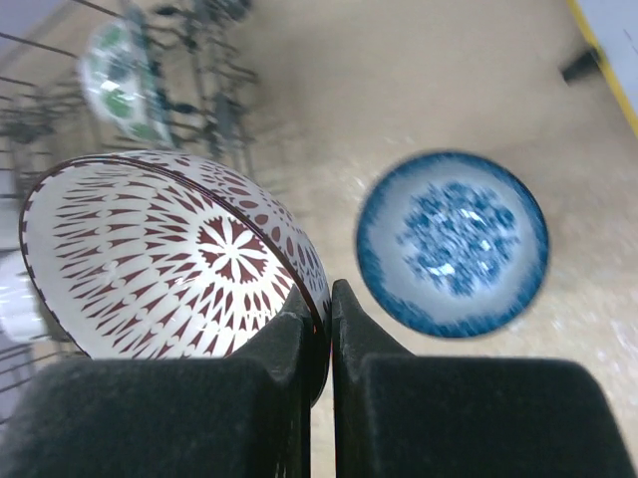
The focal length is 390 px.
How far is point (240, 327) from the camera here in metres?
0.173

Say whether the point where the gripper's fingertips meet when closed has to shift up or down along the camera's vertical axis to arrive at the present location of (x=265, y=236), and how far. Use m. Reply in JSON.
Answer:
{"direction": "up", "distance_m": 0.018}

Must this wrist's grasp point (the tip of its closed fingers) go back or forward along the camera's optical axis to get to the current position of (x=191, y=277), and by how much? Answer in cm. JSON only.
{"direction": "forward", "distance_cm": 2.5}

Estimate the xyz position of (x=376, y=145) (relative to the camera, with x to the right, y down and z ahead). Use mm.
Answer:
(47, -91, 361)

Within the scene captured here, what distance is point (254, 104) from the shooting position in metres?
0.423

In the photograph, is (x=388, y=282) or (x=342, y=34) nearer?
(x=388, y=282)

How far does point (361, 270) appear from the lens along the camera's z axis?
0.877 ft

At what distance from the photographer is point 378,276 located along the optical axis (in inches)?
10.73

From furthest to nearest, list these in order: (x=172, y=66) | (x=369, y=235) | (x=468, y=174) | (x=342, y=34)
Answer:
(x=172, y=66)
(x=342, y=34)
(x=369, y=235)
(x=468, y=174)

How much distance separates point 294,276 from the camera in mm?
109

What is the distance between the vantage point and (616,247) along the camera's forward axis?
0.923 ft

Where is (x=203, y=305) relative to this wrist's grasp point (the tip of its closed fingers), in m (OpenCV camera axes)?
(-0.053, 0.011, 0.025)

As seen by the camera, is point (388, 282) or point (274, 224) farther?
point (388, 282)

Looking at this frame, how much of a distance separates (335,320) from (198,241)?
0.093 m

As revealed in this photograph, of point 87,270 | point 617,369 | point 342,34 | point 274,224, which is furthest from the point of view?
point 342,34

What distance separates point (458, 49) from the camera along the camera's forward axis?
316 mm

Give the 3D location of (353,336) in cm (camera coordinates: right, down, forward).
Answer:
(0.6, 2.1, 9.0)

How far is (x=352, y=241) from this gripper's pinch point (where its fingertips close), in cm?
23.9

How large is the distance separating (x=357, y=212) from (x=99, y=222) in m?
0.257

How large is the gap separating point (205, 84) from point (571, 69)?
0.368m

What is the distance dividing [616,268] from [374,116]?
0.229 metres

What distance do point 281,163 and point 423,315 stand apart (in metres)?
0.230

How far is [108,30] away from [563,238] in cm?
39.0

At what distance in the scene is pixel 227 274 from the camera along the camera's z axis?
0.572 ft

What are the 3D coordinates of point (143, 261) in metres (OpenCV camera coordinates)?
(-0.079, 0.007, 0.169)

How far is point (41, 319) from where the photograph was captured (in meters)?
0.501
